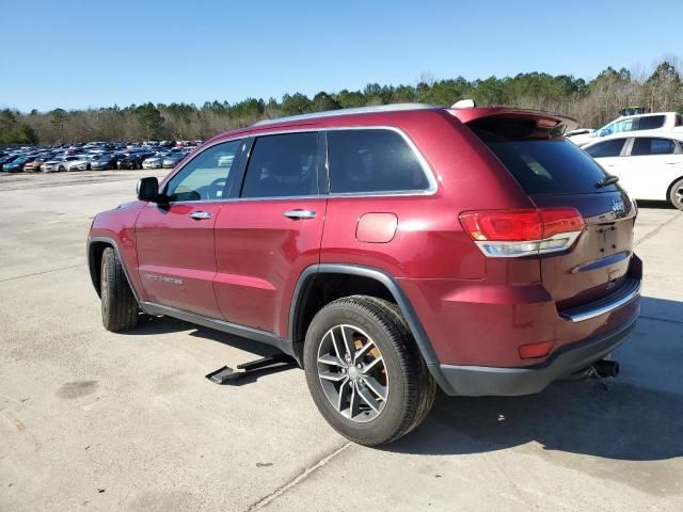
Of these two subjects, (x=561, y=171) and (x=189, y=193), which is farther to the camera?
(x=189, y=193)

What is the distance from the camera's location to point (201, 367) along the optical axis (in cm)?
432

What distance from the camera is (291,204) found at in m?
3.37

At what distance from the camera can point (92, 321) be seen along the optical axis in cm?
563

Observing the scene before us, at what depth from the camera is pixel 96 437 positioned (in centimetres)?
330

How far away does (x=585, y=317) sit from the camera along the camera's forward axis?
2.71 m

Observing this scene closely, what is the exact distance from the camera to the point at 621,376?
3.89 metres

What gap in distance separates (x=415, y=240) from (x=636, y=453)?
5.38ft

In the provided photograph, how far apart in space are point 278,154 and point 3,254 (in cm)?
798

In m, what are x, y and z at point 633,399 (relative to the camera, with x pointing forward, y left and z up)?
(3.53, -1.83, -0.90)

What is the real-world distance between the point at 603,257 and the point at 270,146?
214cm

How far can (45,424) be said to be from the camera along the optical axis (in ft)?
11.5

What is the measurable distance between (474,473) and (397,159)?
1.65m

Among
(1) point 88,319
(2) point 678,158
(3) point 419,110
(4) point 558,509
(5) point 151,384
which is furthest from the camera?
(2) point 678,158

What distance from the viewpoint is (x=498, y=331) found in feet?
8.36

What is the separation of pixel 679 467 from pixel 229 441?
92.7 inches

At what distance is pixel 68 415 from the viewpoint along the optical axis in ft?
11.8

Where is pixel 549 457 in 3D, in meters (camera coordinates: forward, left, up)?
(2.95, -1.09, -1.05)

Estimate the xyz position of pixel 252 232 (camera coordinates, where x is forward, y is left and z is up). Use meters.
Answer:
(3.56, 0.56, 0.15)

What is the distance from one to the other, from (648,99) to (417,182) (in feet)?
203

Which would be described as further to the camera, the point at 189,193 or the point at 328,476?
the point at 189,193

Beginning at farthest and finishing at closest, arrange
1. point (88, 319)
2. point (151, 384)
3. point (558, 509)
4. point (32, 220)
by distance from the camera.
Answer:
point (32, 220), point (88, 319), point (151, 384), point (558, 509)

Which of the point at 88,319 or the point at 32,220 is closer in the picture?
the point at 88,319
